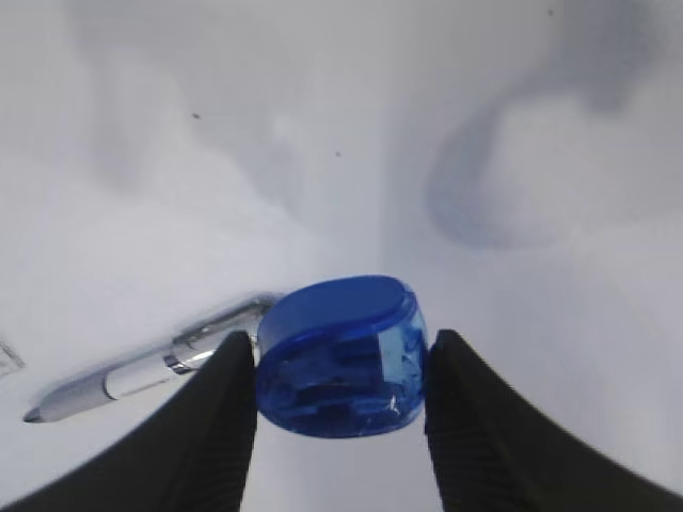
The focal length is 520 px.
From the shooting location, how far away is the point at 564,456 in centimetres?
7.1

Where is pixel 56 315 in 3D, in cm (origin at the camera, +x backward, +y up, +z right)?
(-21.0, -3.2, -11.4)

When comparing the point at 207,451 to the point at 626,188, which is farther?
the point at 626,188

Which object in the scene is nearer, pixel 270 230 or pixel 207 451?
pixel 207 451

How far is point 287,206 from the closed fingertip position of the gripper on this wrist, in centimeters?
6.3

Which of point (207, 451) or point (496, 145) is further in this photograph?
point (496, 145)

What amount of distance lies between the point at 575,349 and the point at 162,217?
14.6 cm

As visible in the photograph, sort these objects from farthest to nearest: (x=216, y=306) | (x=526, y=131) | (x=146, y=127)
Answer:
(x=216, y=306)
(x=146, y=127)
(x=526, y=131)

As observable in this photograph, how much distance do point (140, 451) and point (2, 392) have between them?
208 millimetres

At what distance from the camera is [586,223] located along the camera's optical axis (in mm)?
155

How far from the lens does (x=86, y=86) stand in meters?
0.165

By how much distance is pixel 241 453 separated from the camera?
10.0 centimetres

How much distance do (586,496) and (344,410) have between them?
55 mm

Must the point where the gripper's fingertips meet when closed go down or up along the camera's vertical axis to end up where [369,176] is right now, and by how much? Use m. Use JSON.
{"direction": "up", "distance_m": 0.044}

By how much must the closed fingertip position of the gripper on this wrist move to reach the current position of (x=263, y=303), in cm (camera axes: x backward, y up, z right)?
(-6.5, 0.1, -2.8)

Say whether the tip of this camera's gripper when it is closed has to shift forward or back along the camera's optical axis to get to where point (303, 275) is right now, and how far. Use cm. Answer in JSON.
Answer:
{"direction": "forward", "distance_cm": 6.0}

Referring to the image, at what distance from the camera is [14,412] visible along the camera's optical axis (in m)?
0.240

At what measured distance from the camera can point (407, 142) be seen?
154mm

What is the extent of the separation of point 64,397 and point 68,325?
0.107ft

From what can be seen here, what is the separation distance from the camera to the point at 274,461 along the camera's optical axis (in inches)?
8.70

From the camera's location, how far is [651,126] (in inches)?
5.52

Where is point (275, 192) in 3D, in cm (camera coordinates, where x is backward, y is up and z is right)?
(-16.9, 1.4, -2.2)

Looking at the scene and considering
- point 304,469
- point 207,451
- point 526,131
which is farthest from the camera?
point 304,469

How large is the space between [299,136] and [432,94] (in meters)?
0.041

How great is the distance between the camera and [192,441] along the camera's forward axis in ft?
0.248

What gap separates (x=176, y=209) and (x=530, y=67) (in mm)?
119

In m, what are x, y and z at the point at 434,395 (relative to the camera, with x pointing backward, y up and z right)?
(-0.107, -0.033, 0.019)
